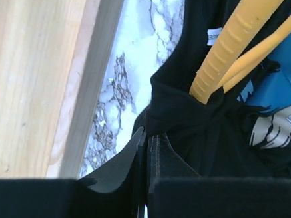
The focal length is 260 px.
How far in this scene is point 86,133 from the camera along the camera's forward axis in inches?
13.15

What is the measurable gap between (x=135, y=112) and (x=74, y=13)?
143 mm

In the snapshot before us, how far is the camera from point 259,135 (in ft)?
0.789

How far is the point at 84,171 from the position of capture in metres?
0.351

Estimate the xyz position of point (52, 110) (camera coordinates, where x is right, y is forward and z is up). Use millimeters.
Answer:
(-119, 346, -1)

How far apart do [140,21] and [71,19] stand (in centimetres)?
8.8

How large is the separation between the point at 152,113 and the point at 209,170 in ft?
0.351

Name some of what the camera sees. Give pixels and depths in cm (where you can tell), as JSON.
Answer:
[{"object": "t-shirt", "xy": [214, 138], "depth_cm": 21.3}, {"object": "hanger", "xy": [247, 12]}]

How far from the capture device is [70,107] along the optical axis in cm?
28.6

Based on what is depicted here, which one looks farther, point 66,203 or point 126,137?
point 126,137

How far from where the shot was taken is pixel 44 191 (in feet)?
0.111

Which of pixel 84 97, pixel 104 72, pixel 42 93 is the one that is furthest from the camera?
pixel 42 93

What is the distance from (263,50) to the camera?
138mm

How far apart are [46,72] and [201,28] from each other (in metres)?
0.242

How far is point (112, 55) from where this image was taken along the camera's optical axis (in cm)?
32.1

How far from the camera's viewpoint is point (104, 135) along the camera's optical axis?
1.104 ft

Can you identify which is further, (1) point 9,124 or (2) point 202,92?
(1) point 9,124

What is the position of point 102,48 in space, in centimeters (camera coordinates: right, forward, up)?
(-4.9, 29.7, 6.9)
